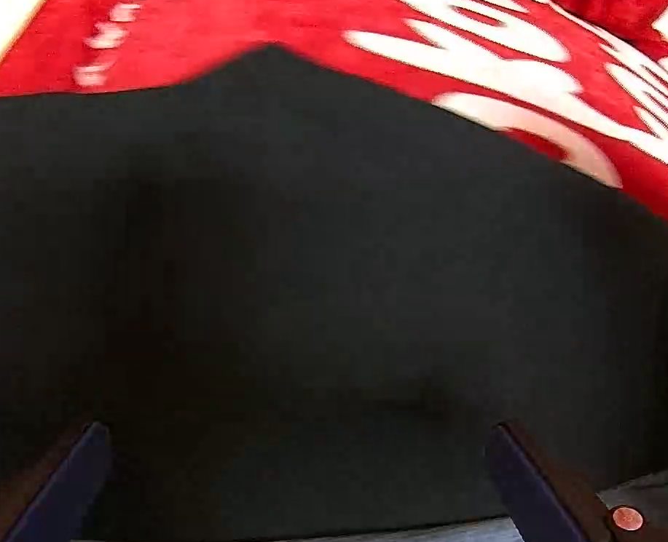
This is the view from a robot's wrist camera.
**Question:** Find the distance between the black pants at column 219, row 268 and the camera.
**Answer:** 0.131 m

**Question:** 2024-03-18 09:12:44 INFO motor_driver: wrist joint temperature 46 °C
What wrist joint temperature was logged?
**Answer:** 46 °C

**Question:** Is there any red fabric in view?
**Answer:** Yes, at the top.

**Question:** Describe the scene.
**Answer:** A large piece of black fabric fills most of the view, lying over red fabric with big white markings. Two dark gripper fingers reach in from the lower corners. A strip of greyish material shows along the bottom edge, with a small round copper-coloured piece at the right.

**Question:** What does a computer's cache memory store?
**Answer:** Frequently used data, for quick access.

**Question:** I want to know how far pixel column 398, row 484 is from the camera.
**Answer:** 0.118 m

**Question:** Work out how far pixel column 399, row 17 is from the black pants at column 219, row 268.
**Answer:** 0.212 m

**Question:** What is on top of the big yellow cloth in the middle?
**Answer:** The big cloth in the middle is black, not yellow, and nothing is resting on it.

